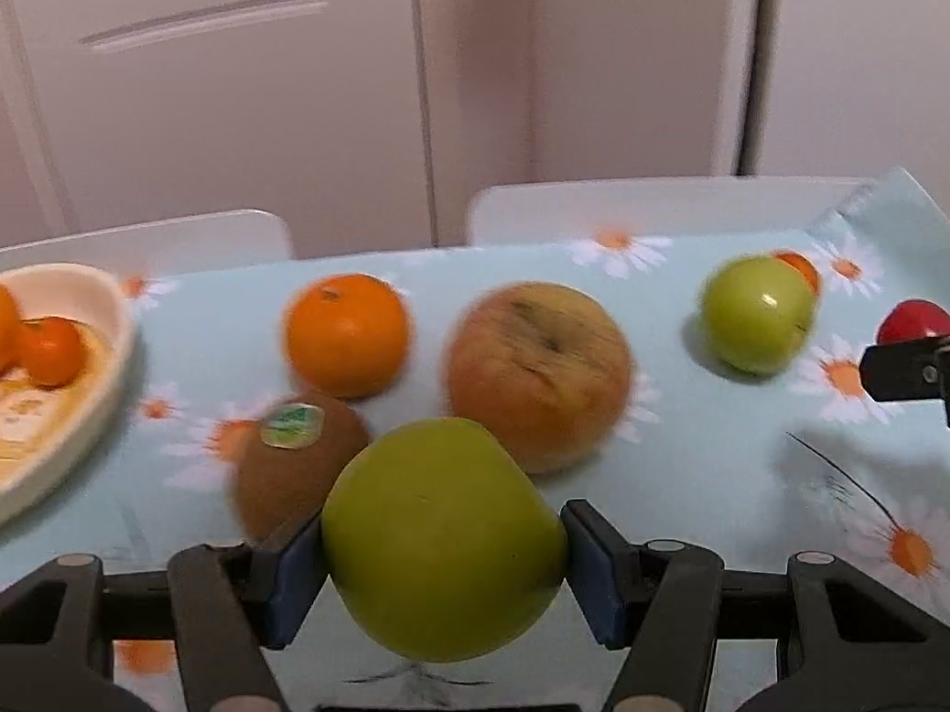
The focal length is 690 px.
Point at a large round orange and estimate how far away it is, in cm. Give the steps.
Position in the image: (345, 329)
Opposite edges: (284, 336), (410, 336)
Span in pixels = 410 - 284 = 126 px
Actual span ≈ 5.5 cm
Distance = focal length · actual span / span in pixels = 690 · 5.5 / 126 = 30.1 cm
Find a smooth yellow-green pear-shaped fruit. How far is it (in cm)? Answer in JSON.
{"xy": [447, 553], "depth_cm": 11.9}
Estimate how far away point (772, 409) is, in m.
0.286
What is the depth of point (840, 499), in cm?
24.3
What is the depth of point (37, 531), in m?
0.252
